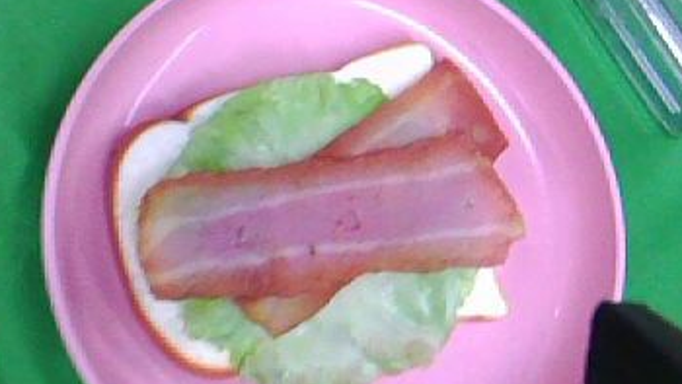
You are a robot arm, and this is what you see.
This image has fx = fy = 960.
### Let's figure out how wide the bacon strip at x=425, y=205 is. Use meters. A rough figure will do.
0.05 m

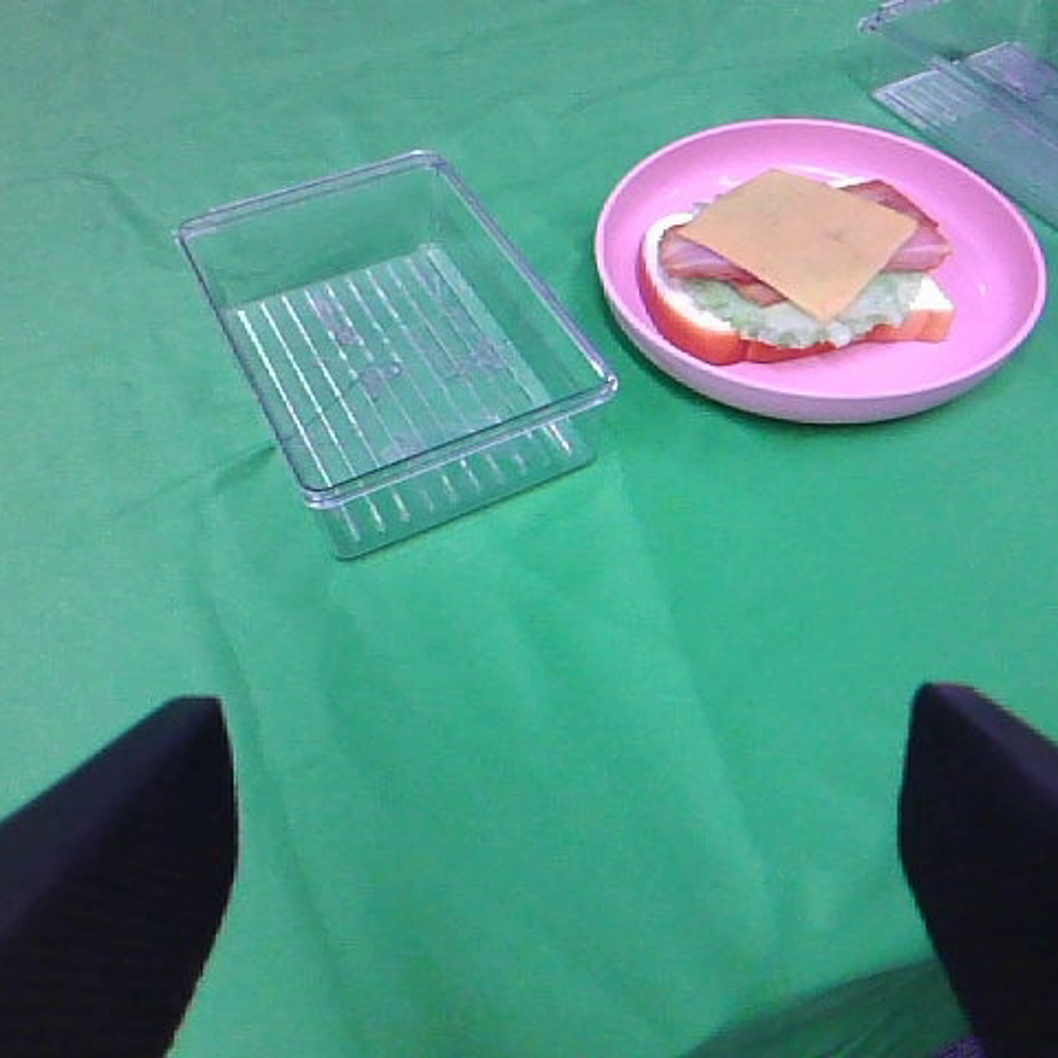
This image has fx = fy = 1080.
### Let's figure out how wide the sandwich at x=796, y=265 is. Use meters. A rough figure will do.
0.15 m

